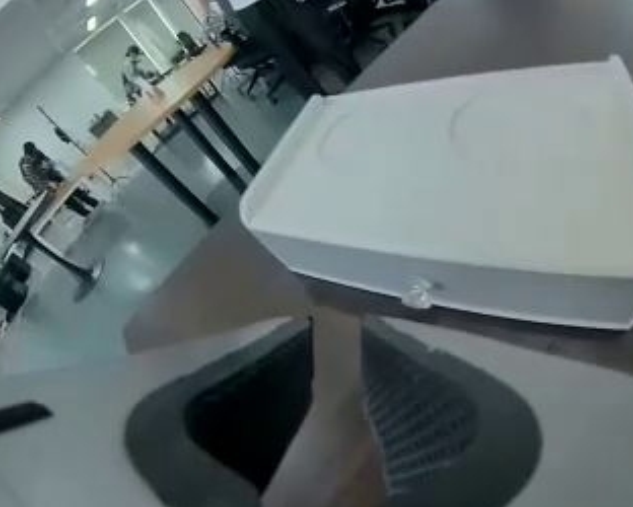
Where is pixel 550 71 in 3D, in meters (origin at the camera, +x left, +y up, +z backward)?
(-0.157, 0.112, -0.145)

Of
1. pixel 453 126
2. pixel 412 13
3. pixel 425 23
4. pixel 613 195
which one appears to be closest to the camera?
pixel 613 195

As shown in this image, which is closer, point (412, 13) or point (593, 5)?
point (593, 5)

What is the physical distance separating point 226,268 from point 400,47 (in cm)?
43.8

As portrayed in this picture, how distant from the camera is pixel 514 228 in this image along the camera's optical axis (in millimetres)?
130

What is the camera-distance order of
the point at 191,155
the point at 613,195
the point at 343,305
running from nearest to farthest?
the point at 613,195 → the point at 343,305 → the point at 191,155

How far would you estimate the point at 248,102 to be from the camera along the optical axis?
2.82 metres

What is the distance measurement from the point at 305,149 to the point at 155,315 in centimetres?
27.3

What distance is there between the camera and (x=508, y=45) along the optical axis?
0.961ft

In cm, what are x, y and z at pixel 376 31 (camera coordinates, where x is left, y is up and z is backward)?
(-53.2, 197.3, -223.8)

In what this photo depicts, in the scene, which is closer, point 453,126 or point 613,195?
point 613,195

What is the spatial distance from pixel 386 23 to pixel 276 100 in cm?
122.2

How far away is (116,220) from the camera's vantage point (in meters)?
3.02

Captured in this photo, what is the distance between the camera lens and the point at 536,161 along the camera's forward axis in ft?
0.44

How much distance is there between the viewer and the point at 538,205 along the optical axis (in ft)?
0.41

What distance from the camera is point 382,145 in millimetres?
200

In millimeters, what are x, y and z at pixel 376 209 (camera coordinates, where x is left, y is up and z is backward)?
(-36, 25, -179)

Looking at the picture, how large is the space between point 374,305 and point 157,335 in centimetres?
25.5

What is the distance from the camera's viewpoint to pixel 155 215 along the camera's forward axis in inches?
100.05

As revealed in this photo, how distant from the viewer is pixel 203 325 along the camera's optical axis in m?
0.31

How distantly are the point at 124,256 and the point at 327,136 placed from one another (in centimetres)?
274.7

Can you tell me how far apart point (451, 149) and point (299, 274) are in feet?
0.55

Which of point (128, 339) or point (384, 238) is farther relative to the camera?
point (128, 339)
